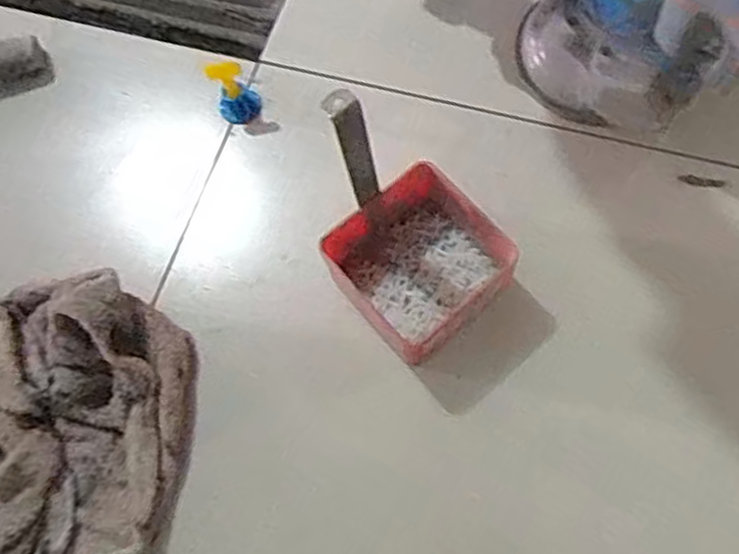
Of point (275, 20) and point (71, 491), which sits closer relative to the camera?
point (71, 491)

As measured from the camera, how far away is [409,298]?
48.8cm

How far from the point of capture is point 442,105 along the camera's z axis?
56.1 centimetres

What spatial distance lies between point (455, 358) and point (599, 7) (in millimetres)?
267

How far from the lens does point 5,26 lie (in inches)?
23.43

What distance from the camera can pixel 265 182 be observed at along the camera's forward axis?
544mm

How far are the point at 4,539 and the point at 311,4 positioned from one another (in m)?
0.460

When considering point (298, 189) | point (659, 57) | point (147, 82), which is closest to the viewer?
point (659, 57)

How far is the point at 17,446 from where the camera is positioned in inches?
18.05

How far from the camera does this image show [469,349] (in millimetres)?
475

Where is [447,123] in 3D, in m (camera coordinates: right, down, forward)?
(0.064, -0.125, 0.559)

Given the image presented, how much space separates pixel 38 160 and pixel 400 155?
1.015ft

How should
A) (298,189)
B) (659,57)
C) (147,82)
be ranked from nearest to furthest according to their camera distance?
1. (659,57)
2. (298,189)
3. (147,82)

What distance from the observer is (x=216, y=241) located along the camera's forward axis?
0.532 m

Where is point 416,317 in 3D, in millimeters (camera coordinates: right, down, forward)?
(33, 28, 481)

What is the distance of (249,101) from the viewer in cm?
56.8

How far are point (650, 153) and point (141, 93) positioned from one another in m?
0.424

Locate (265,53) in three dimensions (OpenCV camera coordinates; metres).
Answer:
(-0.086, -0.187, 0.583)

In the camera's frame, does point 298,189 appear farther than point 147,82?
No

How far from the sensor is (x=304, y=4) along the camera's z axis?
0.602 metres

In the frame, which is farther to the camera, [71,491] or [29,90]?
[29,90]

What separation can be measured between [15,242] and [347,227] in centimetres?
32.9

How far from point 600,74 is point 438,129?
136 mm
